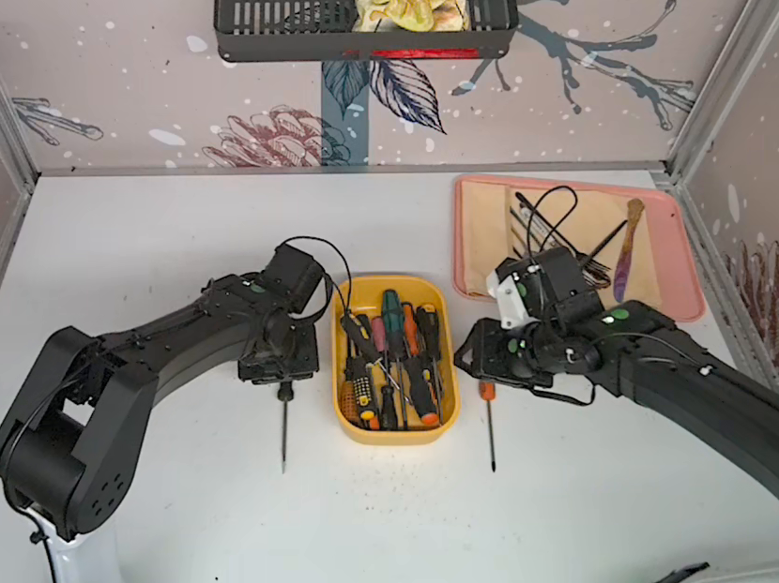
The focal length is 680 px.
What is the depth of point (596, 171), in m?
1.242
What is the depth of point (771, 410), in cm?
50.3
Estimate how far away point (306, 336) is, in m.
0.864
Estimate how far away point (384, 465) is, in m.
0.893
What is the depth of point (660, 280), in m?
1.061
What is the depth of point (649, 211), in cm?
116.3
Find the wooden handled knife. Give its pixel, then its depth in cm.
(636, 205), 116.4 cm
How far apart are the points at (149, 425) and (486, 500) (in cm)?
52.9
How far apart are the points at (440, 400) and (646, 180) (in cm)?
61.1
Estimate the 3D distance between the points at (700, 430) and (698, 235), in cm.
66.9
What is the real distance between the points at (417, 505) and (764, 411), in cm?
46.4
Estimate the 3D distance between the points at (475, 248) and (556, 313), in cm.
44.4
